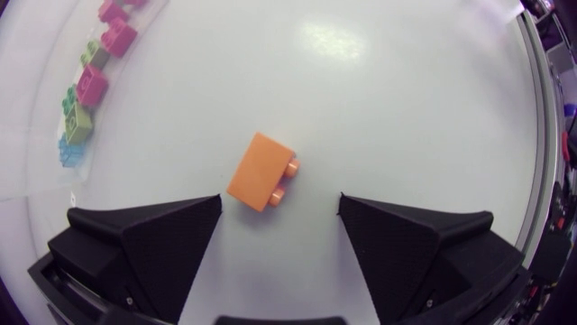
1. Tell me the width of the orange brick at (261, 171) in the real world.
Roughly 2.2 cm.
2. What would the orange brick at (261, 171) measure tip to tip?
Roughly 3.3 cm.
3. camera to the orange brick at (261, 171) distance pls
Roughly 9.2 cm.
